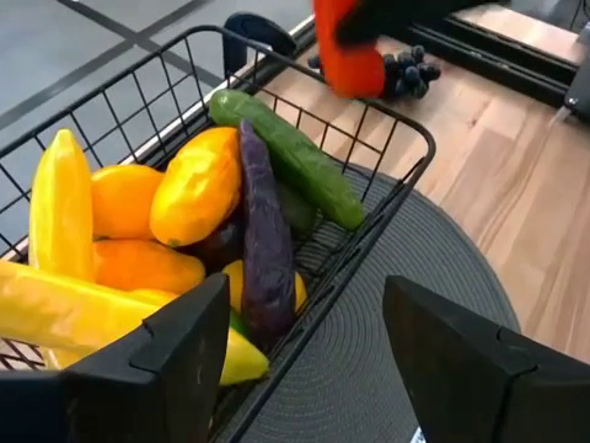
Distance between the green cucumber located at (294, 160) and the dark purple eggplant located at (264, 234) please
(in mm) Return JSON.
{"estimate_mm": 76}

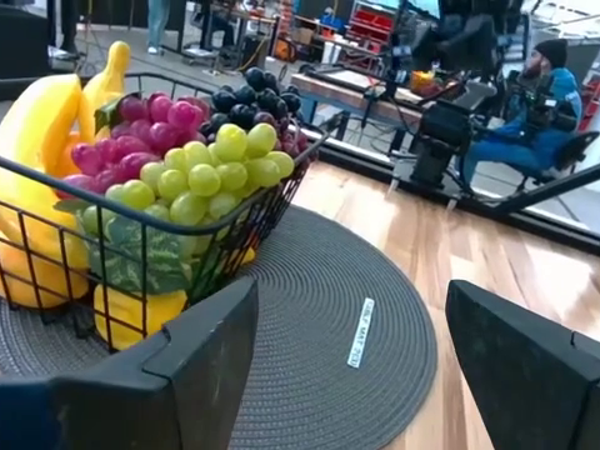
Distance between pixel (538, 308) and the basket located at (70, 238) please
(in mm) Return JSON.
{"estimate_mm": 481}

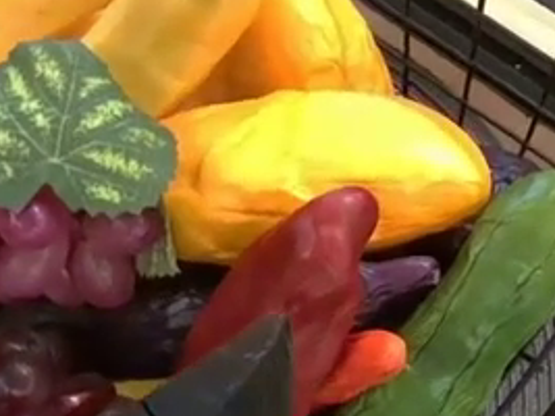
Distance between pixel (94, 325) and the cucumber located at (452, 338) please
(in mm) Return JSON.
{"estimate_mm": 114}

